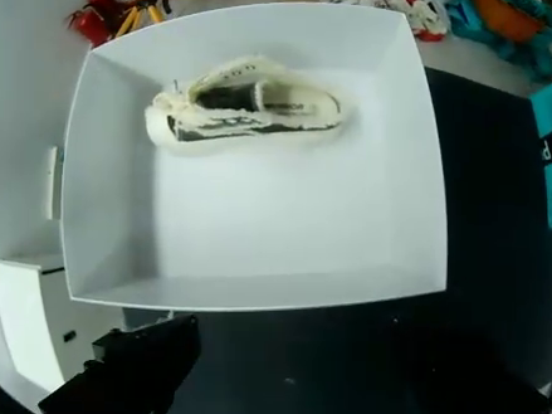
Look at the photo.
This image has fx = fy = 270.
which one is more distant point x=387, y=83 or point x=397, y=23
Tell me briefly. Point x=387, y=83 is the farther one.
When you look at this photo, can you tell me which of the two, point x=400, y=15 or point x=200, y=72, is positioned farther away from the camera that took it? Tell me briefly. The farther one is point x=200, y=72.
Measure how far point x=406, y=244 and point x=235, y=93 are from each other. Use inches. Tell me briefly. I'd say 10.6 in.
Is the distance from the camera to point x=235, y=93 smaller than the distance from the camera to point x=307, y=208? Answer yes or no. Yes
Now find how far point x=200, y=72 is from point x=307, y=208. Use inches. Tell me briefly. Approximately 9.5 in.
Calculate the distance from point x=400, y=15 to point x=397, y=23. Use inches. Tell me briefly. Somewhere around 0.5 in.
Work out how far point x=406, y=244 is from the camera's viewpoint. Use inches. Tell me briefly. It's about 11.2 in away.
